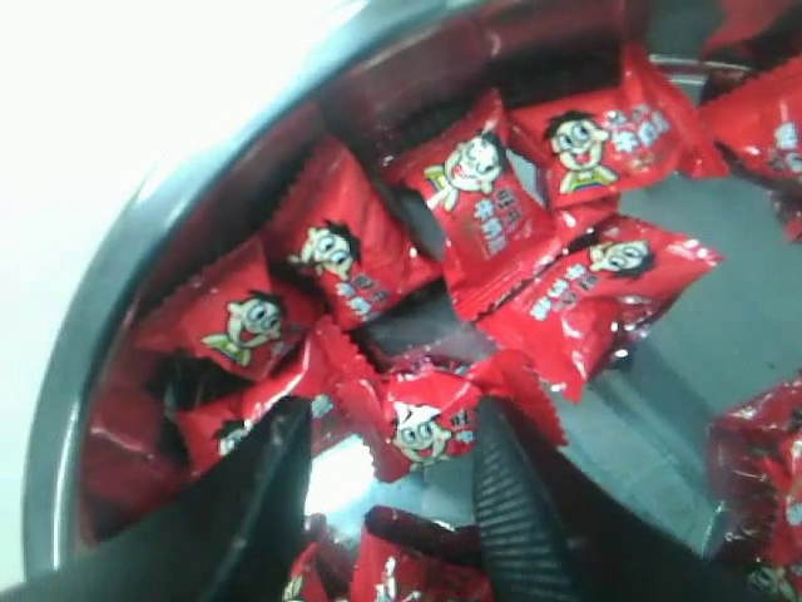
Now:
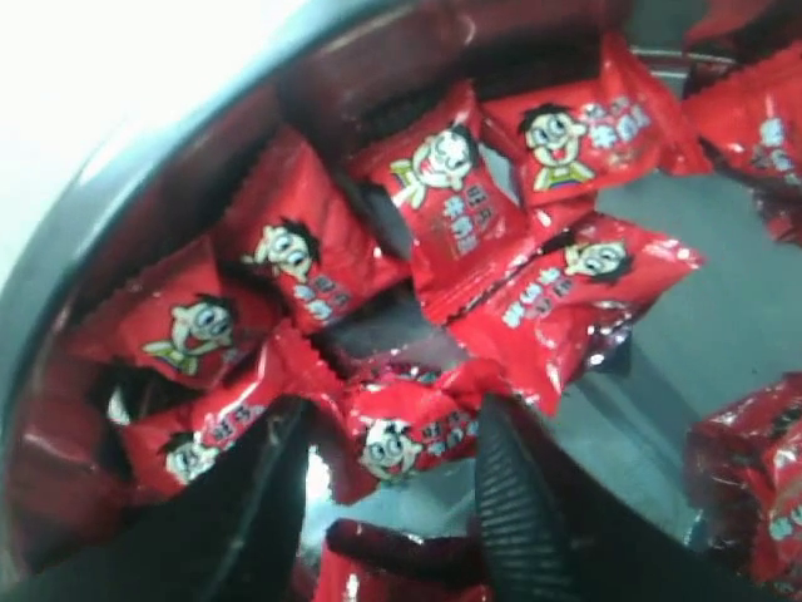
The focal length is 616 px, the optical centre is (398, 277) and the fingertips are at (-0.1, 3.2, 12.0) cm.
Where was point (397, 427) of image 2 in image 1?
[427, 415]
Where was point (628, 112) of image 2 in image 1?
[648, 118]
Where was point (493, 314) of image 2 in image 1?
[520, 309]
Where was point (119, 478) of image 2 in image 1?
[176, 463]
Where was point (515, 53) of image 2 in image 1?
[540, 64]
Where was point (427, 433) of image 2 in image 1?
[456, 421]
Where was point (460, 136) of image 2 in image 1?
[489, 142]
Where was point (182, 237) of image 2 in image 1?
[236, 239]
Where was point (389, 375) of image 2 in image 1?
[424, 367]
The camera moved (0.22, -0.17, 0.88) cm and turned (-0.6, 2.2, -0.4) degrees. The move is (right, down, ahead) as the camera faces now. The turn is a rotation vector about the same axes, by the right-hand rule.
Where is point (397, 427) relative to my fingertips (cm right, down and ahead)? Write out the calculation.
Match in image 1: (427, 415)
Lens distortion: small
Without the rotation = (427, 415) rotated by (0.6, -2.2, 0.4) degrees = (402, 408)
Shift in y = 408 - 427 = -19 px
Pixels from centre = 408 - 277 = 131 px
Depth = (focal length * move down - pixels from centre * move ahead) / shift = (616 * (-0.17) - 131 * 0.88) / (-19) = (-104.72 - 115.28) / (-19) = -220 / (-19) = 11.6 cm
Right of the camera = (x - centre x) * depth / focal length = (397 - 398) * 11.6 / 616 = 0.0 cm
Down from the camera = (y - centre y) * depth / focal length = (427 - 277) * 11.6 / 616 = 2.8 cm
Offset = (right, down, depth) - fingertips = (0.0, 2.8, 11.6) - (-0.1, 3.2, 12.0) = (0.1, -0.4, -0.4) cm
Would closing now pinch that exact spot? yes
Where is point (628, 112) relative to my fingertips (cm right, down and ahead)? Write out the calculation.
Match in image 1: (648, 118)
Lens distortion: small
Without the rotation = (648, 118) rotated by (0.6, -2.2, 0.4) degrees = (623, 115)
Shift in x = 623 - 628 = -5 px, too small to triangulate
Depth by eye ~ 10.9 cm
Right of the camera = (x - centre x) * depth / focal length = (628 - 398) * 10.9 / 616 = 4.1 cm
Down from the camera = (y - centre y) * depth / focal length = (112 - 277) * 10.9 / 616 = -2.9 cm
Offset = (right, down, depth) - fingertips = (4.1, -2.9, 10.9) - (-0.1, 3.2, 12.0) = (4.2, -6.1, -1.1) cm
Would closing now pinch that exact spot? no
